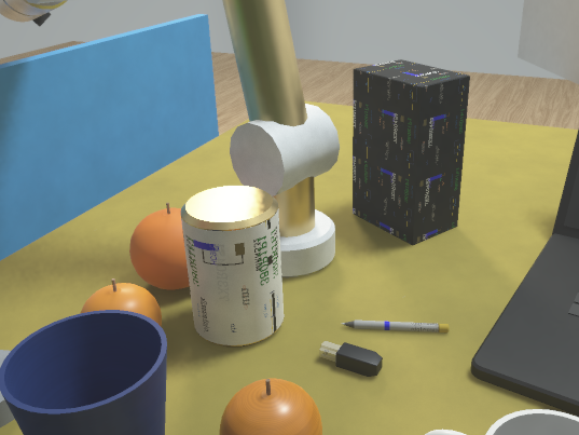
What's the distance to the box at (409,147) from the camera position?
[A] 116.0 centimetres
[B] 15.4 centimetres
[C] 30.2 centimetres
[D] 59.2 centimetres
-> D
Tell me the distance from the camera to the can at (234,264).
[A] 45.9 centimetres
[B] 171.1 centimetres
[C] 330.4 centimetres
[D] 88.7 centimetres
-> A
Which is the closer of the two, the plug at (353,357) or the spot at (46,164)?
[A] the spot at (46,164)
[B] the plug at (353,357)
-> B
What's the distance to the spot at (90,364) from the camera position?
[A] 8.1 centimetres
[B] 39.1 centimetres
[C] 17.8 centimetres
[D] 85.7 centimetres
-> B
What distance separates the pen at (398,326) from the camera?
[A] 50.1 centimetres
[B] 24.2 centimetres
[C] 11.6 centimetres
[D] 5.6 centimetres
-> A
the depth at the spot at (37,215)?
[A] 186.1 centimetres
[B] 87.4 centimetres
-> B
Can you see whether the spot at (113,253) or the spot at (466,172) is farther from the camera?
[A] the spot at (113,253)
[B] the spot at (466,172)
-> B
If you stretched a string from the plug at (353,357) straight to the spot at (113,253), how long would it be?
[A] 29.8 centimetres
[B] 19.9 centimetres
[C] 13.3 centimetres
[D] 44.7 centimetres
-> A
